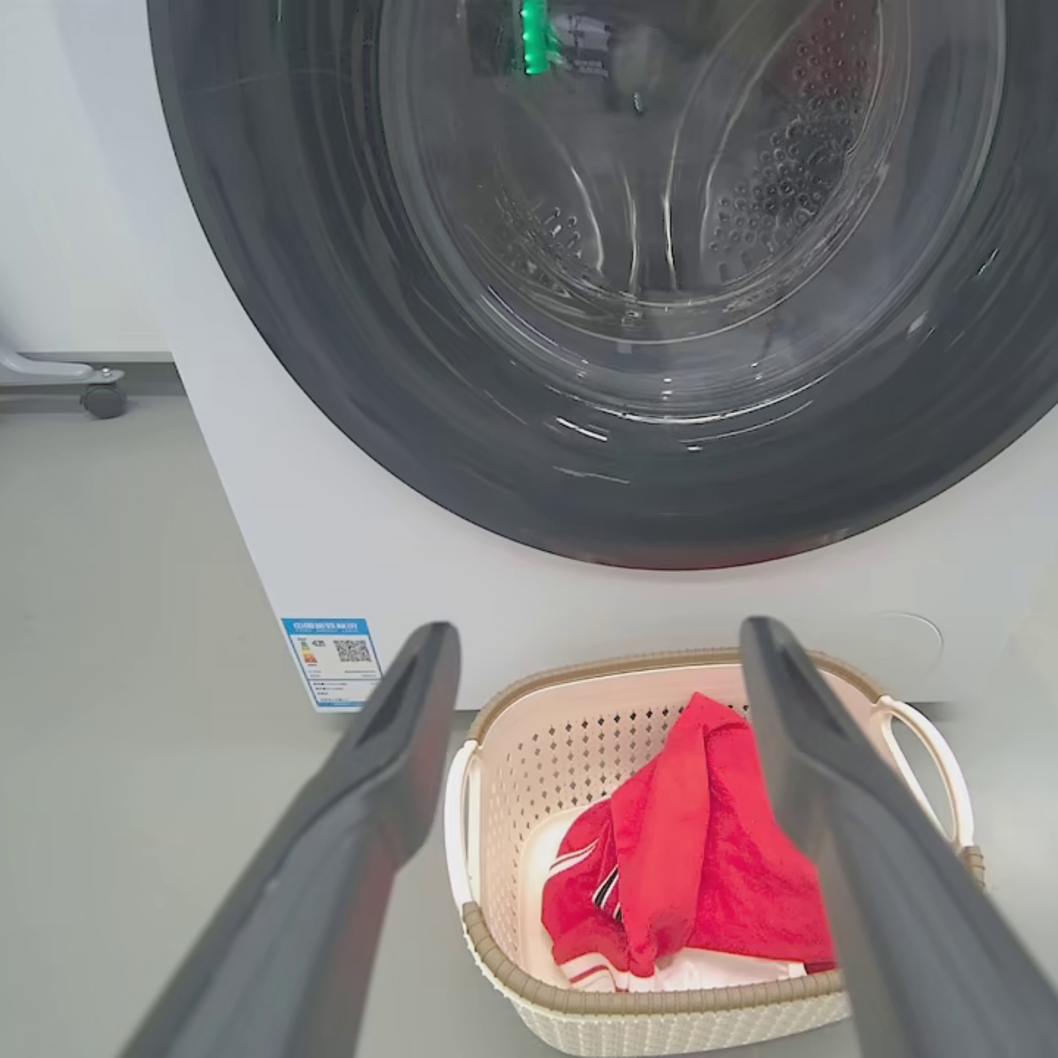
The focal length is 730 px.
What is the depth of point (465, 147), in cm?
38.0
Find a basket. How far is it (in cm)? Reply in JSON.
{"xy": [570, 729], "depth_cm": 50.0}
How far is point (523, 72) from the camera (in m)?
0.363
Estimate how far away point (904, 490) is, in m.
0.413
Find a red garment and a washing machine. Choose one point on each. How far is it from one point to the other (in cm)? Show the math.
Red garment: pixel (682, 872), depth ≈ 41.0 cm
Washing machine: pixel (650, 281), depth ≈ 42.7 cm
Gap across the image ≈ 34.1 cm
Depth gap = 42.7 - 41.0 = 1.7 cm
Distance = sqrt(gap across the image^2 + depth gap^2) = sqrt(34.1^2 + 1.7^2) = 34.1 cm
